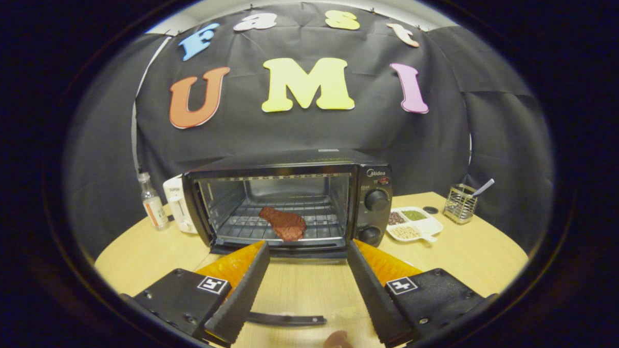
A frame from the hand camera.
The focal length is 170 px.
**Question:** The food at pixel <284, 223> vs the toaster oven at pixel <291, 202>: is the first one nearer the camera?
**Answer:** Yes.

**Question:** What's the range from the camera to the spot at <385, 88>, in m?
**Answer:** 0.553 m.

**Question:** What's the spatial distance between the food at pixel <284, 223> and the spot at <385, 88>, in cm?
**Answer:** 69.2 cm.

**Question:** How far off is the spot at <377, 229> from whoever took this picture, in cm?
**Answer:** 24.2 cm.

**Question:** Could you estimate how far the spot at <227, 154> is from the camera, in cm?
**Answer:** 56.9 cm.

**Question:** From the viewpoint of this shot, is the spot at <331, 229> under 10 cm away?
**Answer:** No.

